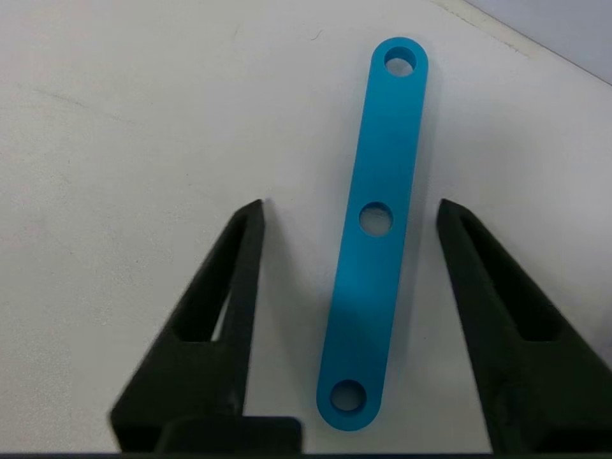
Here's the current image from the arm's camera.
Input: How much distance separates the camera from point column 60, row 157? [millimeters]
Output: 137
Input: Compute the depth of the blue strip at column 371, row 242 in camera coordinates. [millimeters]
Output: 120
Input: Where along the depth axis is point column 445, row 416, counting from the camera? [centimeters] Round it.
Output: 12
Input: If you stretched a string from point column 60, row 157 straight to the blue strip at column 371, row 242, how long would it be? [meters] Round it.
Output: 0.10
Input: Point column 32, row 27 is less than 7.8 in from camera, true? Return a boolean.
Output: True
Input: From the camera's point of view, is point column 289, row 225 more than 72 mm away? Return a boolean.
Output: True
